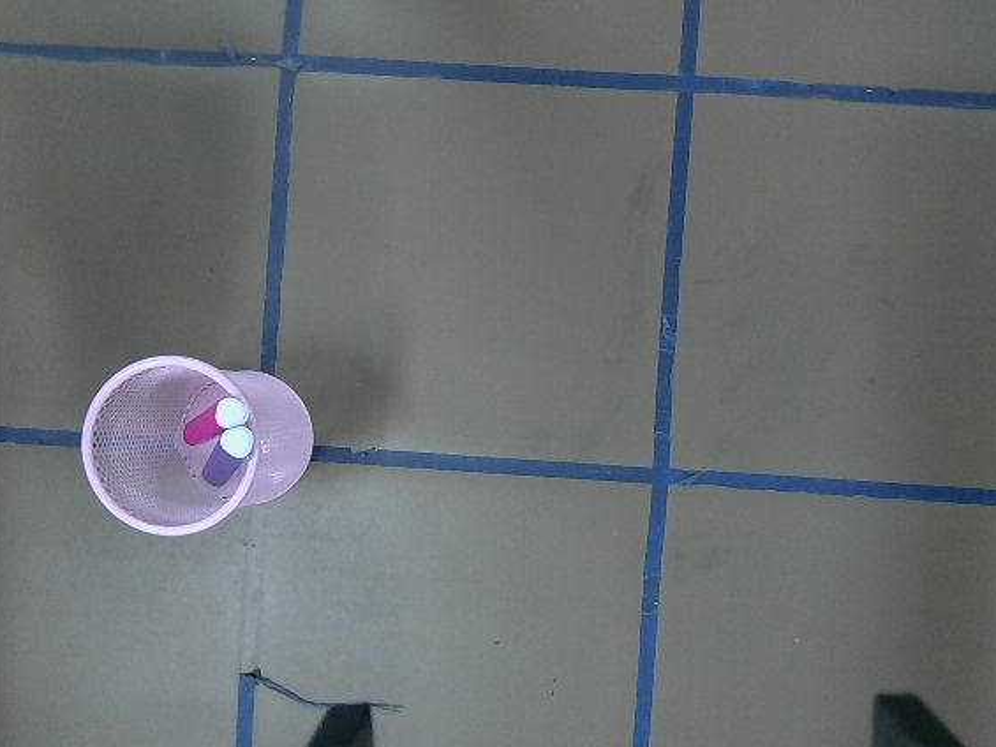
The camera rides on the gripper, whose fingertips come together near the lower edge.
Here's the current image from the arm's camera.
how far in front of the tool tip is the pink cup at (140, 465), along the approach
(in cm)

About 29.0 cm.

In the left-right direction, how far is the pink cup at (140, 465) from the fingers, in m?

It comes to 0.242 m left.

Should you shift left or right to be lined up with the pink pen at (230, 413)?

Left for the pink pen at (230, 413).

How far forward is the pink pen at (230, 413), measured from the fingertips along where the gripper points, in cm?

23.5 cm or so.

